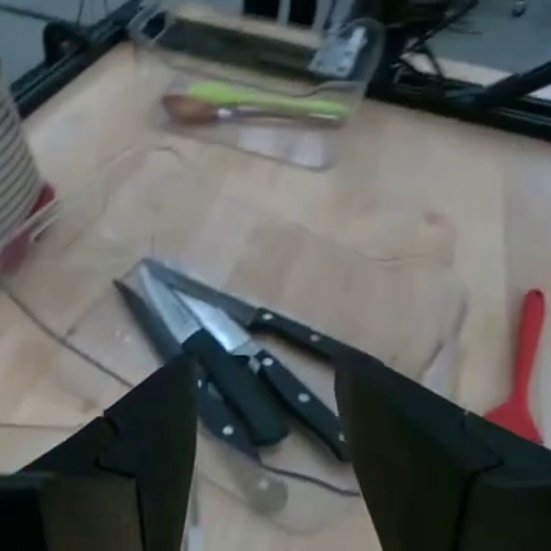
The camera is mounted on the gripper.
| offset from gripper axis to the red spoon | 189 mm to the right, 142 mm down |
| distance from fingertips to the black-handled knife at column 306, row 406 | 223 mm |
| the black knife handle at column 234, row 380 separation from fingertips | 229 mm |
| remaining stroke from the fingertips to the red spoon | 184 mm |
